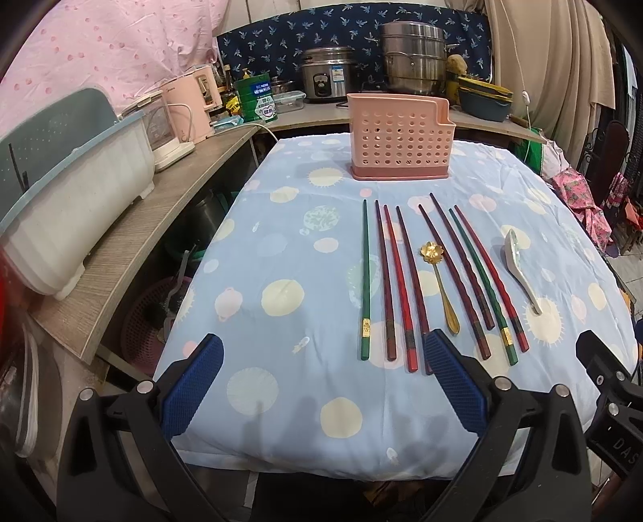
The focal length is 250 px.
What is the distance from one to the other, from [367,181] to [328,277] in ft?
0.70

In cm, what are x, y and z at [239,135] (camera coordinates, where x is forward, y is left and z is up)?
(59.4, 22.9, 34.4)

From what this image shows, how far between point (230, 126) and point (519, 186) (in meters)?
0.87

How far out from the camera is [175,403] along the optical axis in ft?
0.21

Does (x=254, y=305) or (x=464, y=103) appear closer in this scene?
(x=254, y=305)

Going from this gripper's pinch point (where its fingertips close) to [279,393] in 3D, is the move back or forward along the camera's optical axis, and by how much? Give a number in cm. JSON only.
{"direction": "forward", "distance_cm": 5.6}

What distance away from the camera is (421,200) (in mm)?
352

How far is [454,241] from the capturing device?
28.3cm

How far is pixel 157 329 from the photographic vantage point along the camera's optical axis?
565 millimetres

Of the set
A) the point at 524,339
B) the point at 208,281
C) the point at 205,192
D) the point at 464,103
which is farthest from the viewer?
the point at 464,103

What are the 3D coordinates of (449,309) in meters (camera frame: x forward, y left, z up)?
(0.221, -0.127, -0.049)

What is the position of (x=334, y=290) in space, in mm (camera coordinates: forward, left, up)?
(256, -12, -32)

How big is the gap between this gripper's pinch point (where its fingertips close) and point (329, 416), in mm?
98

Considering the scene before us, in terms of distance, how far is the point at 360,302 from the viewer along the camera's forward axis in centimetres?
24.3

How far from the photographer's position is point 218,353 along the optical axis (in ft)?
0.34

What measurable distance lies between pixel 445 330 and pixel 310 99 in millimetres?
1047

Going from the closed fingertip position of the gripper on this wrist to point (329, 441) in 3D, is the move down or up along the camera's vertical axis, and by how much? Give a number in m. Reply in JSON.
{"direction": "down", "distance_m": 0.106}

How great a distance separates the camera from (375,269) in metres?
0.27

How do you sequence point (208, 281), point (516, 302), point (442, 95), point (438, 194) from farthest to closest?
point (442, 95)
point (438, 194)
point (208, 281)
point (516, 302)

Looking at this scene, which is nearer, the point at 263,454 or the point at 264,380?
the point at 263,454

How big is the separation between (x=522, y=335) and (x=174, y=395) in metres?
0.28

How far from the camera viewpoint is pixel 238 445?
0.15m

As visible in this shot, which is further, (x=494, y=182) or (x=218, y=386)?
(x=494, y=182)

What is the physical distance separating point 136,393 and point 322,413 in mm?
152

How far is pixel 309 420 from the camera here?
0.550ft

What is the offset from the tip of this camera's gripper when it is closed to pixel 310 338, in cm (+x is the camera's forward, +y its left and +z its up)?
(9.1, 1.1, -3.8)

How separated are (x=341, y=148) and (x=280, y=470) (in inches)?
22.53
